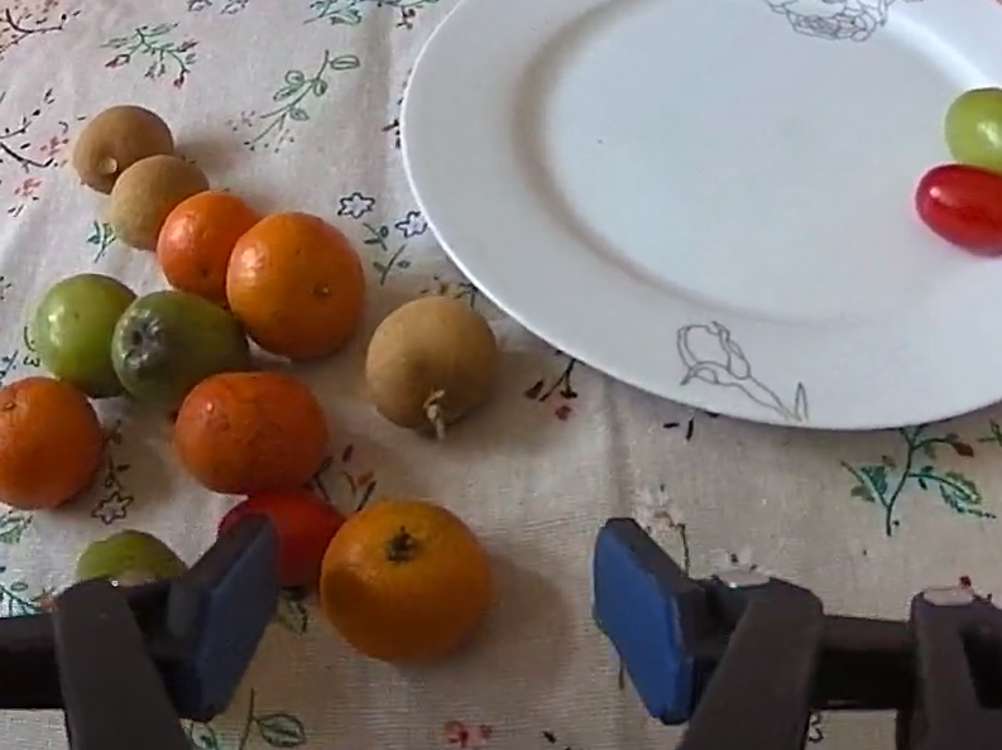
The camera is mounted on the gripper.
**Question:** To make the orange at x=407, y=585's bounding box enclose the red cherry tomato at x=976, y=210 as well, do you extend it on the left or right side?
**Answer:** Right.

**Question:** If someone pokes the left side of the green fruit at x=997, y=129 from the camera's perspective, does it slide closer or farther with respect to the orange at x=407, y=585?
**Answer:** Farther.

